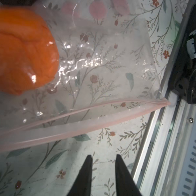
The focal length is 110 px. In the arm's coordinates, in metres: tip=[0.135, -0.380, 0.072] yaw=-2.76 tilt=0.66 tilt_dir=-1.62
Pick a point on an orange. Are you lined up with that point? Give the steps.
Orange: pixel (10, 50)
Going straight down, the gripper lands at: (90, 142)
Offset right in the image ~ -0.072 m
Offset up in the image ~ 0.081 m
Image right, in the arm's axes = (cos(yaw), sin(yaw)) = (cos(-2.76), sin(-2.76)) = (-0.928, -0.372)
Image up, in the arm's axes = (-sin(yaw), cos(yaw)) = (0.372, -0.928)
Move = offset right * image right + offset up * image up = -0.072 * (-0.928, -0.372) + 0.081 * (0.372, -0.928) = (0.097, -0.048) m
Target = tip + move = (0.135, -0.380) + (0.097, -0.048) = (0.232, -0.428) m
Distance to move = sqrt(0.097**2 + (-0.048)**2) = 0.108 m
Lined up (within 0.02 m)? 0.108 >= 0.02, so no
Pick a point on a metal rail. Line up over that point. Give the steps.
Metal rail: pixel (158, 135)
Going straight down, the gripper lands at: (90, 142)
Offset right in the image ~ 0.117 m
Offset up in the image ~ 0.001 m
Image right, in the arm's axes = (cos(yaw), sin(yaw)) = (cos(-2.76), sin(-2.76)) = (-0.928, -0.372)
Image up, in the arm's axes = (-sin(yaw), cos(yaw)) = (0.372, -0.928)
Move = offset right * image right + offset up * image up = 0.117 * (-0.928, -0.372) + 0.001 * (0.372, -0.928) = (-0.108, -0.044) m
Target = tip + move = (0.135, -0.380) + (-0.108, -0.044) = (0.027, -0.424) m
Distance to move = sqrt((-0.108)**2 + (-0.044)**2) = 0.117 m
Lined up before moving (within 0.02 m)? 0.117 >= 0.02, so no
